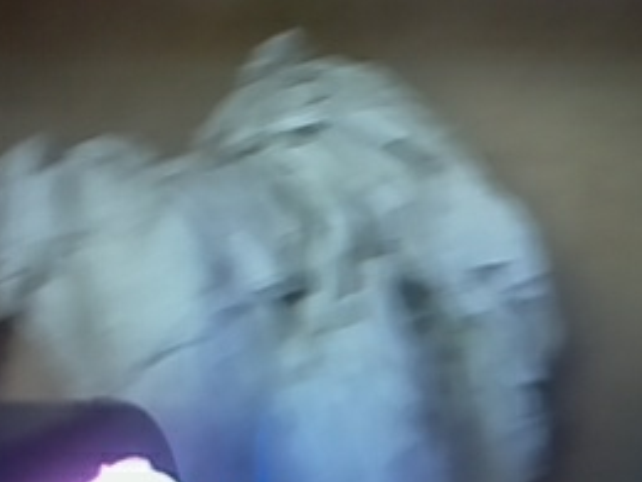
What's the distance from my viewpoint to the spot at pixel (82, 72)? Roughly is fine. 12 centimetres
Say how far the spot at pixel (633, 48) is from the white paper located at (287, 302). Roughly is fine. 6 centimetres
I'd like the distance from the camera to the white paper located at (287, 302). Roughly is fine. 8 centimetres
Range to the spot at pixel (487, 270)? Roughly is fine. 8 centimetres
Is the spot at pixel (633, 48) set back farther from the camera than the spot at pixel (398, 376)? (yes/no) yes
I'd like the distance from the camera to the spot at pixel (62, 109). Roughly is fine. 12 centimetres
Estimate depth: the spot at pixel (502, 381). Roughly is fine. 9 centimetres
Say the depth of the spot at pixel (423, 312). Roughly is fine. 8 centimetres
